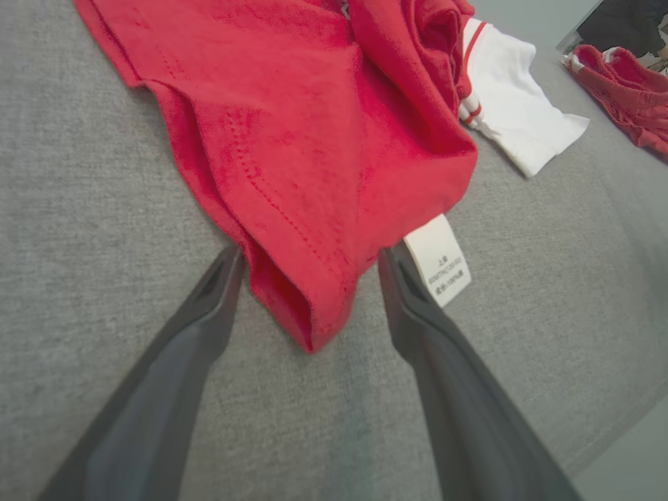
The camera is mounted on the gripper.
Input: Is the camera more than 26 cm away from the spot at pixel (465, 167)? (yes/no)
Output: No.
